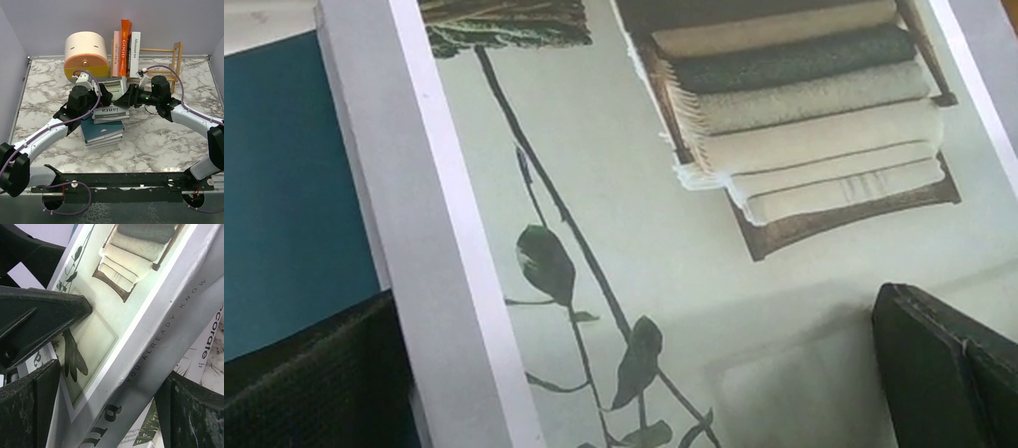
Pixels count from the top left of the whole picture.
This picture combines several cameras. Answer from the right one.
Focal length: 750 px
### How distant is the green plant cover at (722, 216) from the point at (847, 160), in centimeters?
3

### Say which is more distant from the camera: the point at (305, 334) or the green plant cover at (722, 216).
green plant cover at (722, 216)

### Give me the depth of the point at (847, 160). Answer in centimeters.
16

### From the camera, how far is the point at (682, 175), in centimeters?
15

